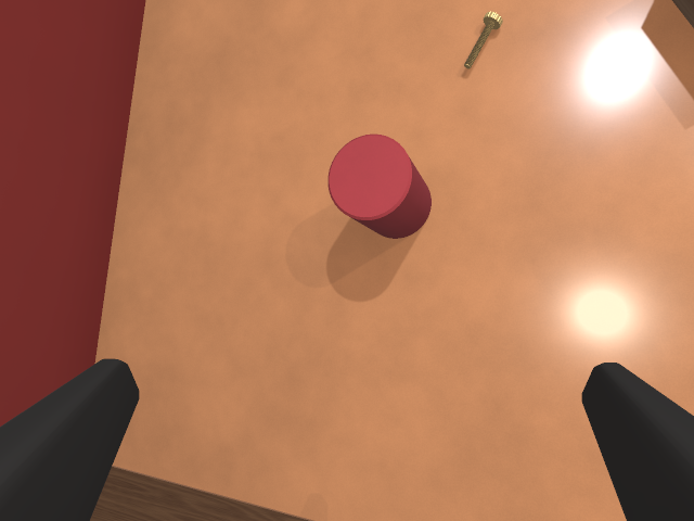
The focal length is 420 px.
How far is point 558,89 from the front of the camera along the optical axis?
249 mm

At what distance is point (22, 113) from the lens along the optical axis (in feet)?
0.96

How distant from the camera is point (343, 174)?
223 mm

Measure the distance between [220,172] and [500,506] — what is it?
0.965 ft

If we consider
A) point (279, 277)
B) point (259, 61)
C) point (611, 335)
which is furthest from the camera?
point (259, 61)

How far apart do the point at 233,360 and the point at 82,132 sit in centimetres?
20.8

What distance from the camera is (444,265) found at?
10.35 inches

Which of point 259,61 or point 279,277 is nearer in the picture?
point 279,277

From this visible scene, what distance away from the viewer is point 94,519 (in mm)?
1507

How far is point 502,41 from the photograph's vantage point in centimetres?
26.4

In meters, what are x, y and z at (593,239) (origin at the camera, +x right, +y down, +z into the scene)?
(0.142, -0.012, 0.234)

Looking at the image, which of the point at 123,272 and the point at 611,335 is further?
the point at 123,272

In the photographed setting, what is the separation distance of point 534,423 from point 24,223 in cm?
35.1

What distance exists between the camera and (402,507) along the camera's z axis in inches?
10.11

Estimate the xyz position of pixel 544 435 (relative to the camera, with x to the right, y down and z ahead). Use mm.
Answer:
(113, 99, 233)

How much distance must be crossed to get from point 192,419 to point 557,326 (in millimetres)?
260

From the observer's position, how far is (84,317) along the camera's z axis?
34.3cm

